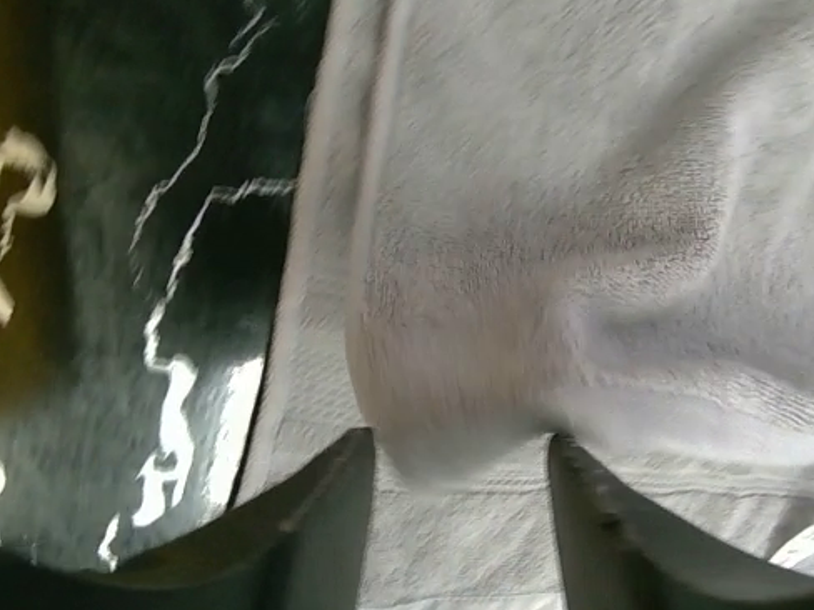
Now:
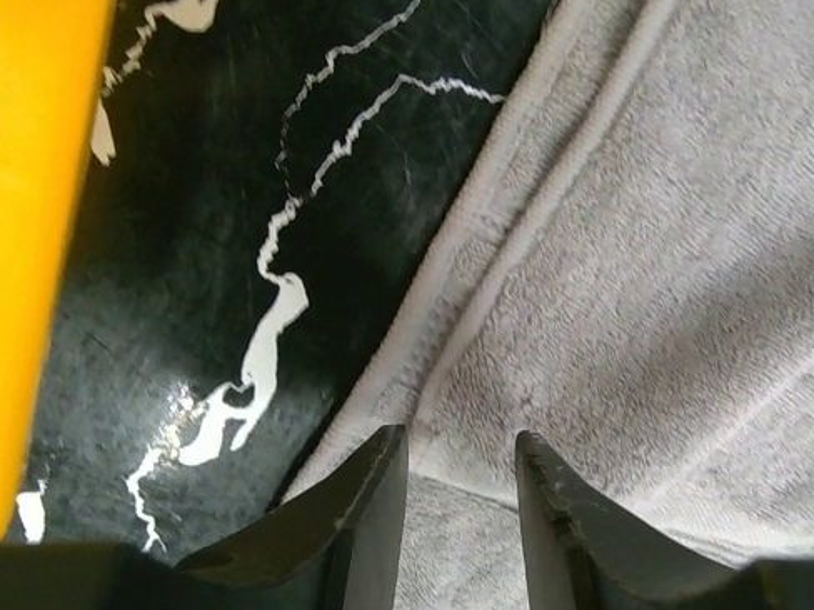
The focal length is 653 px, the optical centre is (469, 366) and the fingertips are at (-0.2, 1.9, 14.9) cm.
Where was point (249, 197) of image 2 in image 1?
[123, 315]
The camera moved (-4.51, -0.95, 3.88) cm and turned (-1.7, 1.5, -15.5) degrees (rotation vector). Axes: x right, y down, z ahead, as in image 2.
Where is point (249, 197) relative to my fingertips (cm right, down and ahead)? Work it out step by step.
Match in image 1: (123, 315)
Lens distortion: small
Corrected for the turn = (123, 315) rotated by (1.7, -1.5, 15.5) degrees = (129, 200)
Disparity in x = 129 - 249 = -120 px
Pixels from centre = 129 - 469 = -340 px
Depth = (focal length * move right - pixels from centre * move ahead) / disparity = (653 * (-4.51) - (-340) * 3.88) / (-120) = (-2945.03 - (-1319.2)) / (-120) = -1625.83 / (-120) = 13.5 cm
Right of the camera = (x - centre x) * depth / focal length = (249 - 469) * 13.5 / 653 = -4.5 cm
Down from the camera = (y - centre y) * depth / focal length = (197 - 366) * 13.5 / 653 = -3.5 cm
Offset = (right, down, depth) - fingertips = (-4.5, -3.5, 13.5) - (-0.2, 1.9, 14.9) = (-4.3, -5.4, -1.4) cm
Between the fingers? no
